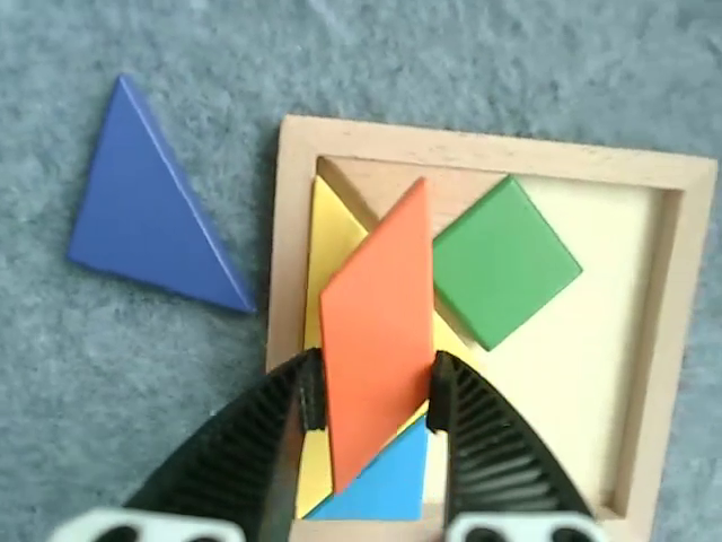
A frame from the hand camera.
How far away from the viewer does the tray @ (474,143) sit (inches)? The depth of the tray @ (474,143) is 5.2 inches.
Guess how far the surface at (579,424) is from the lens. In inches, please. The camera sees the surface at (579,424) at a depth of 6.2 inches.
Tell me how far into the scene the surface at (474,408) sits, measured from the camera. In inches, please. The estimated depth of the surface at (474,408) from the camera is 3.9 inches.
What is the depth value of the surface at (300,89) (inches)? The surface at (300,89) has a depth from the camera of 5.2 inches.
